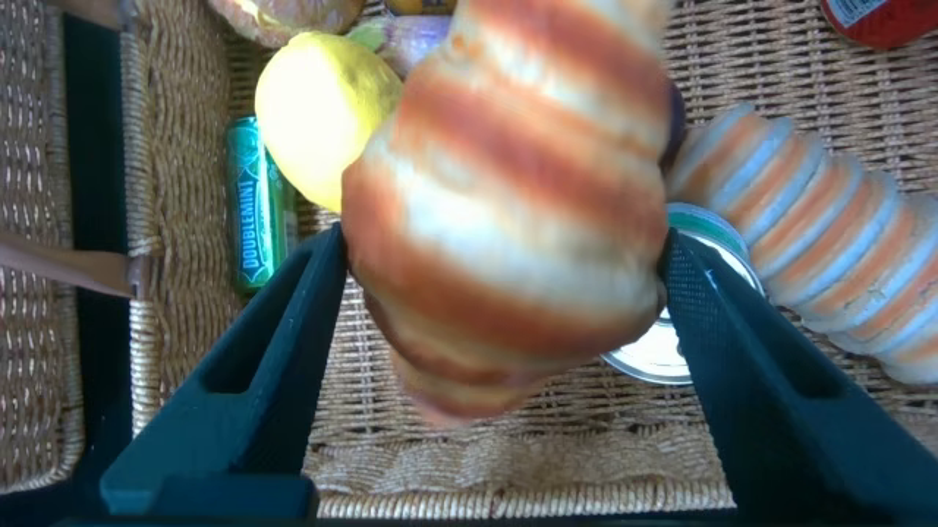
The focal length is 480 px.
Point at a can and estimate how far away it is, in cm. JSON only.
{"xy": [261, 195], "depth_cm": 22.4}
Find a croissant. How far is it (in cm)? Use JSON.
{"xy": [839, 233], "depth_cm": 17.6}
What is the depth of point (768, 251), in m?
0.18
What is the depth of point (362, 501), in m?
0.17
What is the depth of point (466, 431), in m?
0.23
